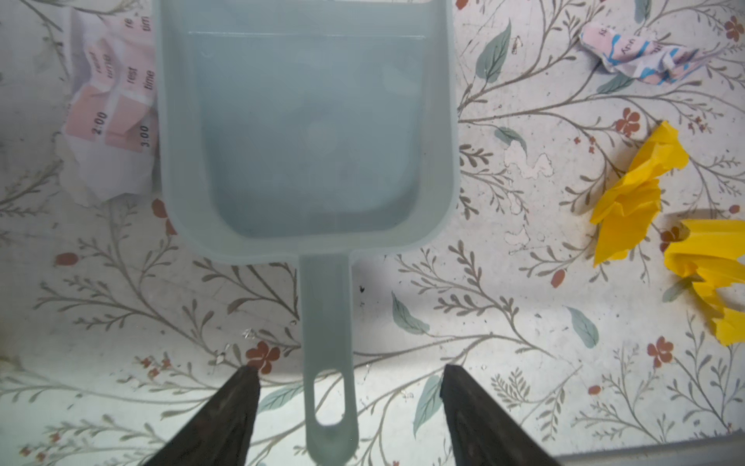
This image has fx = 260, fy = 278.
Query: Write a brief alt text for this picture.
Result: Dustpan and crumpled scraps on a floral surface
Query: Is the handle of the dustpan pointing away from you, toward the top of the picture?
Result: No, the dustpan's handle points toward the bottom of the picture, between your gripper's fingers.
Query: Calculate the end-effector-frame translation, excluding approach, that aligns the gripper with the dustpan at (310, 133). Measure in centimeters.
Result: left by 1.8, up by 7.0
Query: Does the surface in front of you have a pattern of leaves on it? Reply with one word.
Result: Yes
